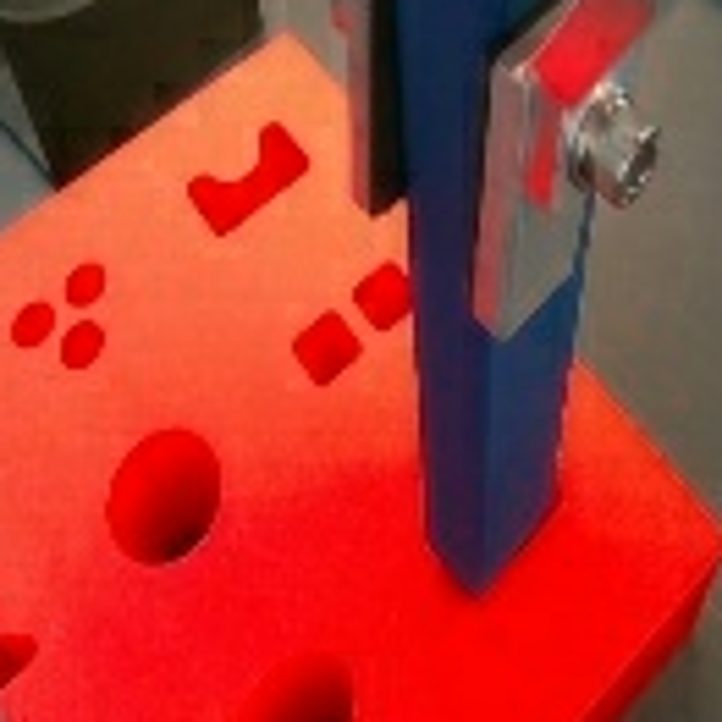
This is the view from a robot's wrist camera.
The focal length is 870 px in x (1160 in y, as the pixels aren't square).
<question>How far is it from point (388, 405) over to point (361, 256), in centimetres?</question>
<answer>approximately 4.8 centimeters</answer>
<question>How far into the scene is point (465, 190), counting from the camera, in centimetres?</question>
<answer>approximately 13.4 centimeters</answer>
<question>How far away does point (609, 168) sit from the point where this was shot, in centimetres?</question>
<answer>approximately 10.4 centimeters</answer>
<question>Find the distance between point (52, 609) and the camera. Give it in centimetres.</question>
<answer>approximately 25.2 centimeters</answer>
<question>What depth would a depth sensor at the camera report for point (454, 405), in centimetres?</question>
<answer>approximately 17.8 centimeters</answer>
